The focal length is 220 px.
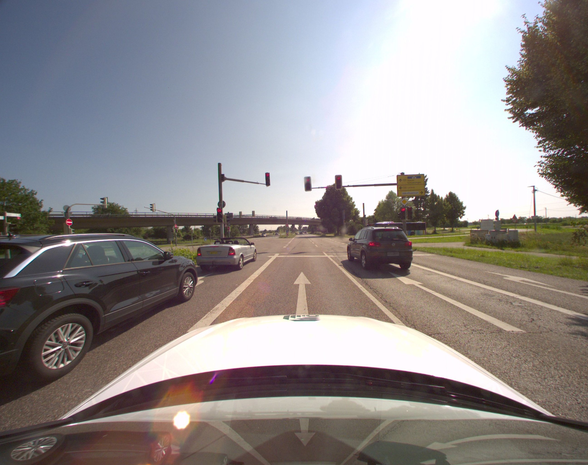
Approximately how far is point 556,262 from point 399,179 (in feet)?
50.7

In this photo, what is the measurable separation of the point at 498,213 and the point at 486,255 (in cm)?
912

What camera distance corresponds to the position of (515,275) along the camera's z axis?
23.6 feet

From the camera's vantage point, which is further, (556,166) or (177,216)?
(177,216)

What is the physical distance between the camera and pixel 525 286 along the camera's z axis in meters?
5.76

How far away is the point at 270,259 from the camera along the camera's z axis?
39.3 feet

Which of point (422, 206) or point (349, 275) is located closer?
point (349, 275)

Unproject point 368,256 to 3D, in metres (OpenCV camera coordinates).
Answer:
(2.65, 0.94, 8.26)

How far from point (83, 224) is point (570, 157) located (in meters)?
67.1

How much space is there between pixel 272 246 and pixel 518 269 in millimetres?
17622

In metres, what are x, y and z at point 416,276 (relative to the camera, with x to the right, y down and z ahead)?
(3.89, 1.47, 7.20)

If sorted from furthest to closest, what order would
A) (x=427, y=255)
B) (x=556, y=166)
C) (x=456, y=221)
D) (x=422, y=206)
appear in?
(x=456, y=221)
(x=422, y=206)
(x=427, y=255)
(x=556, y=166)

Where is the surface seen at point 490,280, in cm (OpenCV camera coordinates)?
(563, 143, 645)

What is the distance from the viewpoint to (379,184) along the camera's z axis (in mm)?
20592

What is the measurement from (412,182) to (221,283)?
19.7 m

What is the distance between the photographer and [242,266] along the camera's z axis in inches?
365

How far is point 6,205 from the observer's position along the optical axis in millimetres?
32799

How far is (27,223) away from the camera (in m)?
33.5

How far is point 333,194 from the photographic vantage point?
6016 cm

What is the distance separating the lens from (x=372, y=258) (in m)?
8.10

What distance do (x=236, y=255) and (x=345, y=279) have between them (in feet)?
14.4

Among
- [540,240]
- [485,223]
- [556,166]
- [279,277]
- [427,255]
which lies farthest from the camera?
[485,223]

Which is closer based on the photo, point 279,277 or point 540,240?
point 279,277
